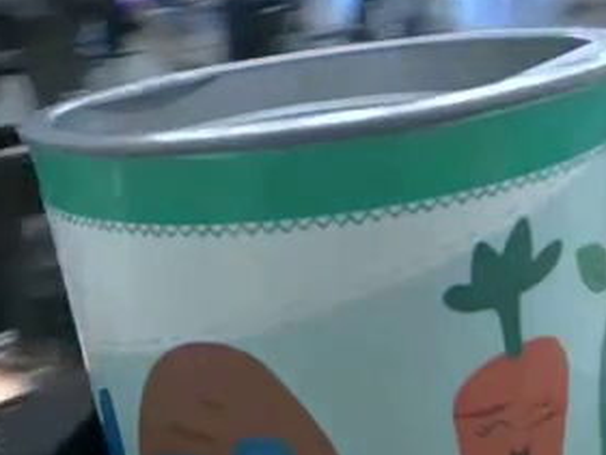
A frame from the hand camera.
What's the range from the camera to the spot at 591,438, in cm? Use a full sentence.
The spot at 591,438 is at a depth of 7.0 centimetres.
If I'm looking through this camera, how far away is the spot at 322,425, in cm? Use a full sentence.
Relative to the camera, the spot at 322,425 sits at a depth of 5.9 centimetres.
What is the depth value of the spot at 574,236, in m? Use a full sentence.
The distance from the camera to the spot at 574,236 is 0.061 metres.
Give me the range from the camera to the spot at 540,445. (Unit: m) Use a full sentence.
The distance between the lens and the spot at 540,445 is 0.065 metres.
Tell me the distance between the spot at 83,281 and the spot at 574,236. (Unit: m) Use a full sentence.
The Euclidean distance from the spot at 83,281 to the spot at 574,236 measures 0.044 metres.
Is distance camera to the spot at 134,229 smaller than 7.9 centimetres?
Yes.
